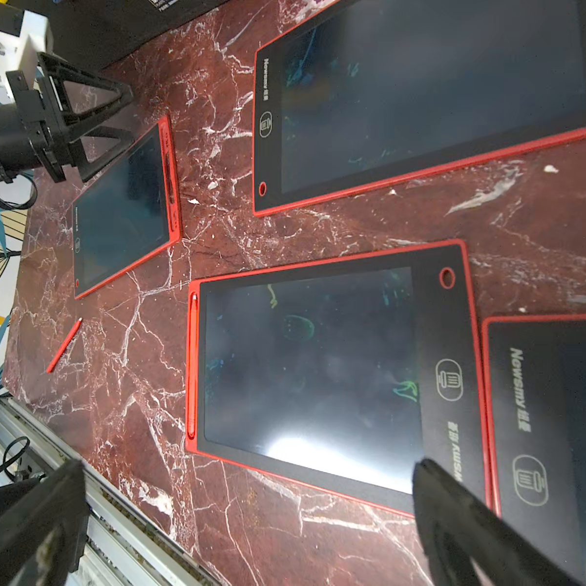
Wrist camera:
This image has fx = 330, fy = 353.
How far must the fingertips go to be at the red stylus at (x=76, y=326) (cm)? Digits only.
42.5

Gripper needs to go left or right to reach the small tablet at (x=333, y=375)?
right

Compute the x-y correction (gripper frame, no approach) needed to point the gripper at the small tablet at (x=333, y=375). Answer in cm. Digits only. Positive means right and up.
(5.7, -5.9)

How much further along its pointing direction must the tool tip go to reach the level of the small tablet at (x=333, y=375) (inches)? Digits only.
4.4

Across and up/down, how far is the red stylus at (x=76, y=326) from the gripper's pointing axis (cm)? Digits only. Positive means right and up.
(-23.5, -15.6)

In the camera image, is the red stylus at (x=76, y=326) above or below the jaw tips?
above

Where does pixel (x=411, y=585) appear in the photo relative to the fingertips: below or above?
below

